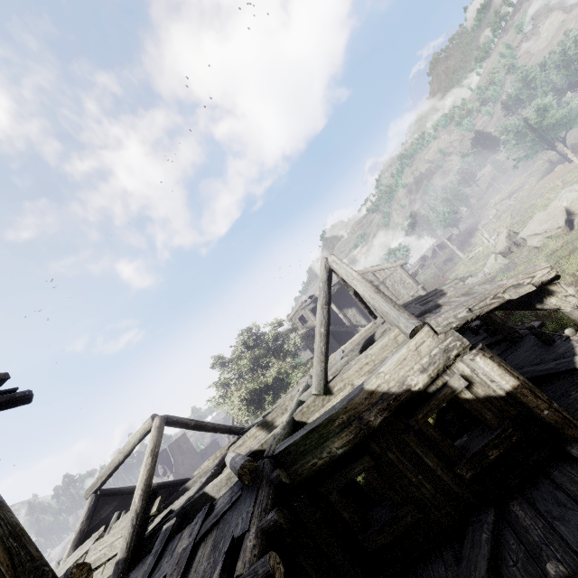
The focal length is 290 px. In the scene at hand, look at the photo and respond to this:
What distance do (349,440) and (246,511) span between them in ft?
7.57

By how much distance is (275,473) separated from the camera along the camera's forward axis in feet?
18.9

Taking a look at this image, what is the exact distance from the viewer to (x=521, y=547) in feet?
14.4

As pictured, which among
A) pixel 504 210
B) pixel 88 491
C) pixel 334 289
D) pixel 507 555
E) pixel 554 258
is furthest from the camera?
pixel 504 210

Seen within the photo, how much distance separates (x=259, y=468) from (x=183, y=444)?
171 ft

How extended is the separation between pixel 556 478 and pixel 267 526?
4.90 m

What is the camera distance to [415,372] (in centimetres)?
575

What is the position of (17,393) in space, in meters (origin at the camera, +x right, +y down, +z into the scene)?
(-4.30, 1.65, 4.57)

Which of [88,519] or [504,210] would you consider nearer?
[88,519]

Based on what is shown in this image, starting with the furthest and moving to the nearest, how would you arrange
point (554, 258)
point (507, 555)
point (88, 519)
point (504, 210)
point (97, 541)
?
point (504, 210), point (554, 258), point (88, 519), point (97, 541), point (507, 555)

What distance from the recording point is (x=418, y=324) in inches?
231

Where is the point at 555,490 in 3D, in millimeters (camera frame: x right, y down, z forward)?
(4383, 3315, 4746)

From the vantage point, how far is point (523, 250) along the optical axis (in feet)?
79.2

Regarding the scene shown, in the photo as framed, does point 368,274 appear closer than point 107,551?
No

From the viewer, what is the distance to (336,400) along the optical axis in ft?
27.7

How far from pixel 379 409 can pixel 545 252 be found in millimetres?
18224

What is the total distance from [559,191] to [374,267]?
23.9m

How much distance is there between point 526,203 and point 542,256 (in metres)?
28.9

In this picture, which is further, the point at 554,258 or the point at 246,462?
the point at 554,258

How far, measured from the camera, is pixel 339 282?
28219 millimetres

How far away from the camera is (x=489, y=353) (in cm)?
553

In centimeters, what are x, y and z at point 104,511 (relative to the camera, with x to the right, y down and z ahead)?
(-771, 929, 1206)

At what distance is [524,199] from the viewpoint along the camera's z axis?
1796 inches
